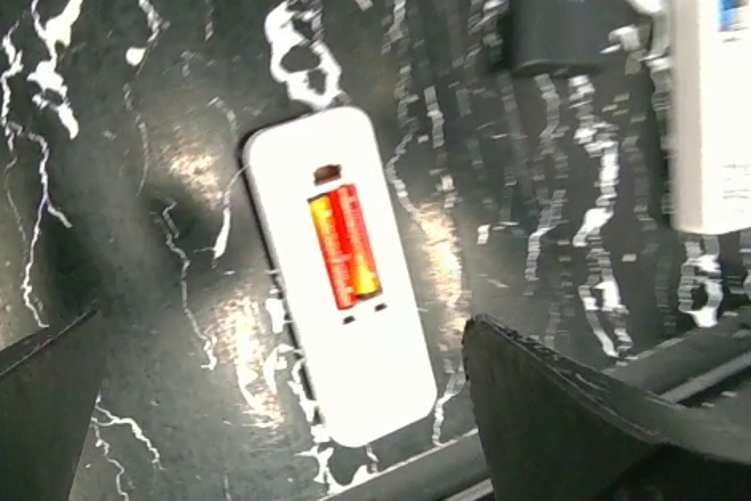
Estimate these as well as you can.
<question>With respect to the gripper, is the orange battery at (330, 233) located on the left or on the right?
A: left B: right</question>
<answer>B</answer>
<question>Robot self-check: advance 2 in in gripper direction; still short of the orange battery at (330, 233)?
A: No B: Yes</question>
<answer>B</answer>
